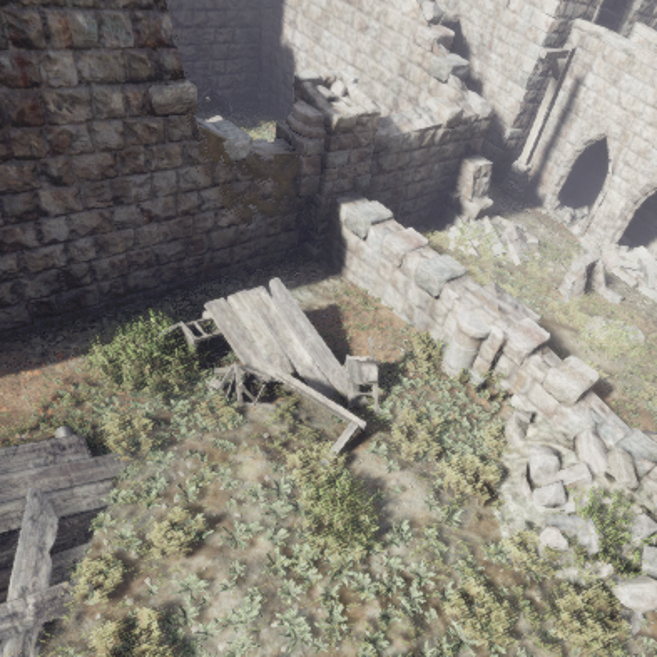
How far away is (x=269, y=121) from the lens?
20.4 m

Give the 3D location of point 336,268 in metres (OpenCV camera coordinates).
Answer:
(0.29, -1.38, 13.28)

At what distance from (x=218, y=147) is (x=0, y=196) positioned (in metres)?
3.48

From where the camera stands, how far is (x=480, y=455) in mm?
8889

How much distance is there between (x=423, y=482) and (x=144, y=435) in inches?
175

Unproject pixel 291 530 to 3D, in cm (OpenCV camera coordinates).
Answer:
(-50, 292, 754)

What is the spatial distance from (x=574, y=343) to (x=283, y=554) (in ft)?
27.8

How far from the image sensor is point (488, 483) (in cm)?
838

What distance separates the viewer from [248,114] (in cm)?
2084

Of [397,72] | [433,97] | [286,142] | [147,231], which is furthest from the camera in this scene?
[397,72]

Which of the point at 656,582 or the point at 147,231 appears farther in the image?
the point at 147,231

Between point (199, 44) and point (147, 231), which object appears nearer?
point (147, 231)

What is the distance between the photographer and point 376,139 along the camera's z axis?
12763mm

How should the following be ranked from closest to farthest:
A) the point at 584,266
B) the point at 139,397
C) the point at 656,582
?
1. the point at 656,582
2. the point at 139,397
3. the point at 584,266

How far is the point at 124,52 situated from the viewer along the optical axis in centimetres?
875

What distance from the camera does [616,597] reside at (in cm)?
667

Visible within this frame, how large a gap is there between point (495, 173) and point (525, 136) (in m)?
1.58

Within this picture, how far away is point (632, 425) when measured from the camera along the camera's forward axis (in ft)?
32.4

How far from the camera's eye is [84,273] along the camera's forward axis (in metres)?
10.4

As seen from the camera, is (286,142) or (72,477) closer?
(72,477)

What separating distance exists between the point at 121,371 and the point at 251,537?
3.77 m

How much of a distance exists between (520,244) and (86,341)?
452 inches

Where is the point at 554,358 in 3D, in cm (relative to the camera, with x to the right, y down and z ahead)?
(434, 59, 973)
